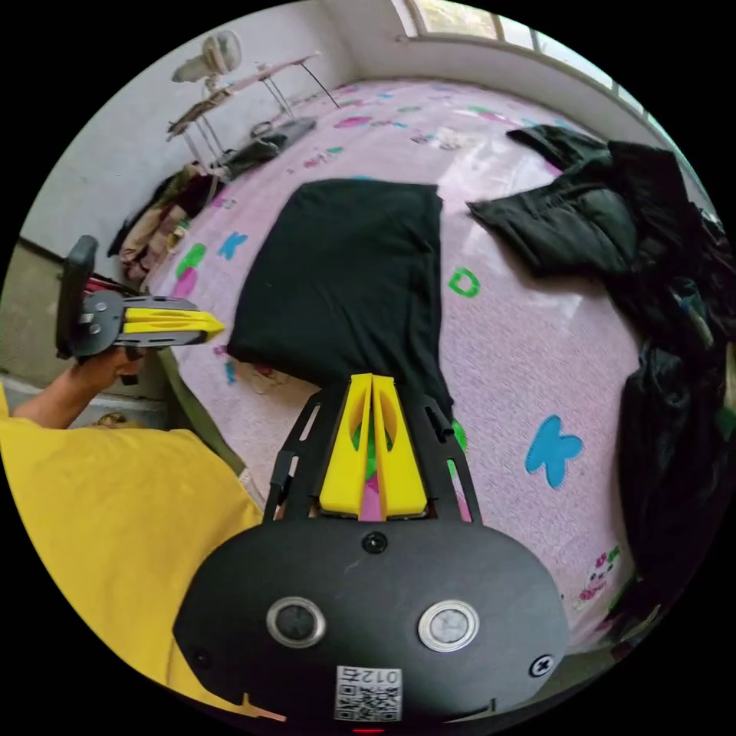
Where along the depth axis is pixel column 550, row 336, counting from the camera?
Somewhere near 0.178 meters.

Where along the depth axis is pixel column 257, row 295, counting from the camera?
Somewhere near 0.230 meters.

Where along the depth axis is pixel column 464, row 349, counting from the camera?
Somewhere near 0.201 meters.

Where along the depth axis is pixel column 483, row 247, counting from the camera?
Somewhere near 0.210 meters.

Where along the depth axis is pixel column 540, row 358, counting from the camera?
Somewhere near 0.177 meters.

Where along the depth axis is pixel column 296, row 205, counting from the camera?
Somewhere near 0.234 meters.

